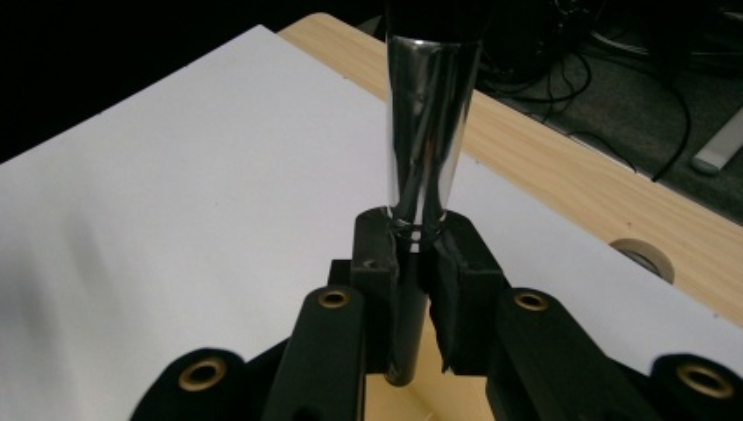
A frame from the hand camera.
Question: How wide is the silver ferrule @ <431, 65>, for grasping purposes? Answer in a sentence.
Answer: The silver ferrule @ <431, 65> is roughly 0.015 meters across.

